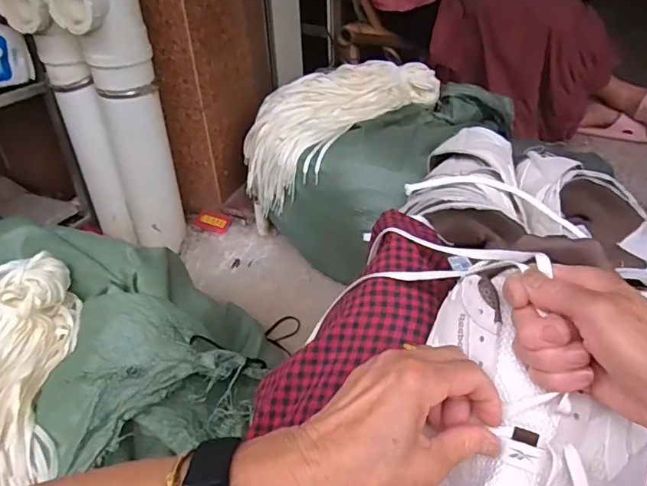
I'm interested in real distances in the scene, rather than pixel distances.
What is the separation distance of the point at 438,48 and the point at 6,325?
1.074 m

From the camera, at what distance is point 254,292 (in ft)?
3.458

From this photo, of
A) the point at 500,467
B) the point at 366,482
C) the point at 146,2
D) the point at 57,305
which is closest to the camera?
the point at 366,482

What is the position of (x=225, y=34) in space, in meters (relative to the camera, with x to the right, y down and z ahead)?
(-0.208, -0.444, 1.073)

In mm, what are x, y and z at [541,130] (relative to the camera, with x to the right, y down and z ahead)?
(559, -287, 1263)

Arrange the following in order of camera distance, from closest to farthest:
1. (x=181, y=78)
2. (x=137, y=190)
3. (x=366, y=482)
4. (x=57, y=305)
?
(x=366, y=482) → (x=57, y=305) → (x=181, y=78) → (x=137, y=190)

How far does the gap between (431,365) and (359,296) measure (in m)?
0.138

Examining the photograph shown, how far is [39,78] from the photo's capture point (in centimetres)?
103.8

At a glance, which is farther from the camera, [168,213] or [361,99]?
[168,213]

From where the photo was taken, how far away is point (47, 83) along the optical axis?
103.1cm

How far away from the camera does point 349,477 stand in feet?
0.894

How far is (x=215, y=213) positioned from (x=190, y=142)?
0.183m

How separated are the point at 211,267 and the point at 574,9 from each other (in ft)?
3.306

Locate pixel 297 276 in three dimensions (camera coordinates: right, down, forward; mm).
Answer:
(-54, 68, 1039)

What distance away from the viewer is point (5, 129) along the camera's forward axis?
1347mm

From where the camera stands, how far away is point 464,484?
33.0cm

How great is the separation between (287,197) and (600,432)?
0.703 m

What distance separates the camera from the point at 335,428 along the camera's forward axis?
0.939ft

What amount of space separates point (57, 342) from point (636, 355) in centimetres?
71.1

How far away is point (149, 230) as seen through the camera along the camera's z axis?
117.1 cm

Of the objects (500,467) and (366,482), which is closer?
(366,482)

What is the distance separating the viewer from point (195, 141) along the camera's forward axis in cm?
108.9

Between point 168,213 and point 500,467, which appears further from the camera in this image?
point 168,213
